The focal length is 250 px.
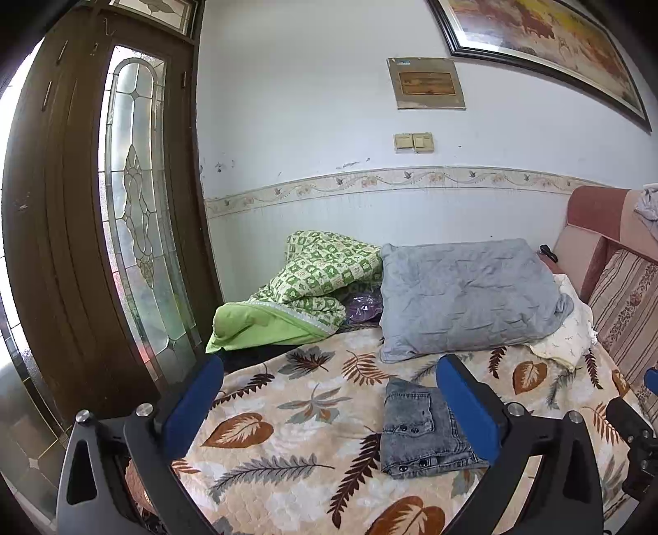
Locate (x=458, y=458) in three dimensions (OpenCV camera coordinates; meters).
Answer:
(0.223, 0.299, 0.314)

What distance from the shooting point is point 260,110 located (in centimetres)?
100.7

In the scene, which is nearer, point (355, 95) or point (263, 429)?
point (263, 429)

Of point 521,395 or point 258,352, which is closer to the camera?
point 521,395

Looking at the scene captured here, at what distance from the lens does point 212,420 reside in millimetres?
495

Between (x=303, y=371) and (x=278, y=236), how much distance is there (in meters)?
0.72

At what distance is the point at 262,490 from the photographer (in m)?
0.33

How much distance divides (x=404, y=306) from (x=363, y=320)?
20.5 centimetres

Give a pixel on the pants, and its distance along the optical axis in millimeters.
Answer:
(419, 432), 381 millimeters

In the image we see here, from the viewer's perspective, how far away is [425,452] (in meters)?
0.33

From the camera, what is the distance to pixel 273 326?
2.433 ft

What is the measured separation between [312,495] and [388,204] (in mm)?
1046

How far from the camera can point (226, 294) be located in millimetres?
1369

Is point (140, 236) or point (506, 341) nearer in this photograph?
point (506, 341)

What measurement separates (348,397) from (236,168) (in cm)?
115.2

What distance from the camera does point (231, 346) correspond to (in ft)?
2.38

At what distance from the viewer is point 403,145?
942mm

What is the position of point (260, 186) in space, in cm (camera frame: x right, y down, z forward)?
(-33.2, -47.5, 114.1)
